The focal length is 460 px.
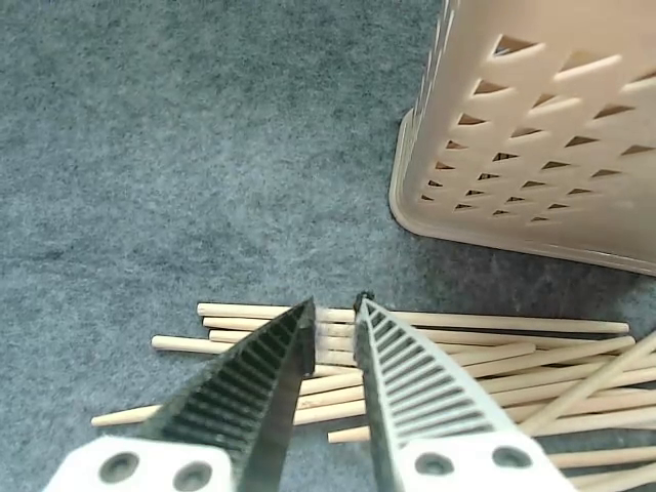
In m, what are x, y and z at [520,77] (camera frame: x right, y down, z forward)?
(0.047, -0.041, 0.113)

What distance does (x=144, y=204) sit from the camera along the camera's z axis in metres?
0.230

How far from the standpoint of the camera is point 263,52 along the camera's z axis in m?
0.258

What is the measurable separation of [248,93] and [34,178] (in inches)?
4.61

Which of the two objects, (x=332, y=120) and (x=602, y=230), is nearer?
(x=602, y=230)

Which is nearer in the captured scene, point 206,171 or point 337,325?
point 337,325

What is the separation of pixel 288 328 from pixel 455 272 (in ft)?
0.390

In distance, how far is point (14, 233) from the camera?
0.741ft

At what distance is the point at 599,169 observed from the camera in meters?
0.145

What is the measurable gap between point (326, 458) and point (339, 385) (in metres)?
0.031

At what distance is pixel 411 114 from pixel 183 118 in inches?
4.72

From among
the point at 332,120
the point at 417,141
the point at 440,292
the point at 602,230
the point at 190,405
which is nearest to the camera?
the point at 190,405

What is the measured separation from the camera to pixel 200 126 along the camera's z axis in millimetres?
244

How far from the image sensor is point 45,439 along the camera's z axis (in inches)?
7.74

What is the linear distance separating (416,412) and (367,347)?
0.027 metres

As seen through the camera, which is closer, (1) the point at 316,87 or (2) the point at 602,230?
(2) the point at 602,230

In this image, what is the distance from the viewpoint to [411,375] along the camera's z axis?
0.098 meters

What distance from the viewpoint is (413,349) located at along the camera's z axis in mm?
106

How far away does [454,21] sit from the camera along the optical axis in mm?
111

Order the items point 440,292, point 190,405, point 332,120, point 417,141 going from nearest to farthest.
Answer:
point 190,405 < point 417,141 < point 440,292 < point 332,120

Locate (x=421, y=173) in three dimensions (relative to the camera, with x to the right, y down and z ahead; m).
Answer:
(0.036, -0.027, 0.177)

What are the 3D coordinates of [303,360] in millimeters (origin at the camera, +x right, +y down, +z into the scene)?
(-6, 31, 125)

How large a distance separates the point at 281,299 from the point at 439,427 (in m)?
0.139
